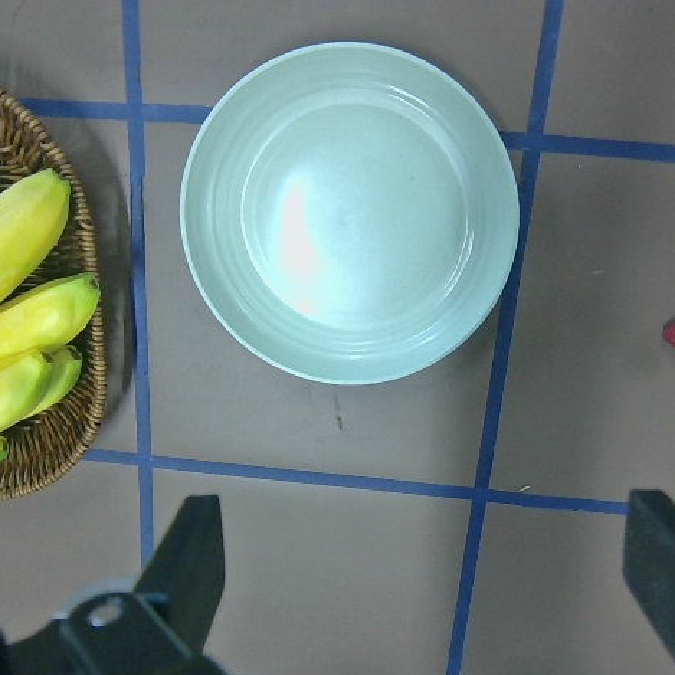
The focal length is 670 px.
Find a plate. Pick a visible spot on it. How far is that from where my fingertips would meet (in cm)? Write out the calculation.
Where the fingertips would meet: at (422, 506), depth ≈ 15.9 cm
Plate: at (351, 202), depth ≈ 40.9 cm
Forward = object depth − fingertip depth = 40.9 − 15.9 = 25.0 cm
Right of the fingertips ≈ -2.5 cm
Down from the fingertips ≈ -12.4 cm
Straight-line distance = √(forward² + right² + down²) = √(25.0² + (-2.5)² + (-12.4)²) = 28.0 cm
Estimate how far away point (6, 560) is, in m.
0.519
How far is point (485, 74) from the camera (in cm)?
38.5
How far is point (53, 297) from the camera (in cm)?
38.1
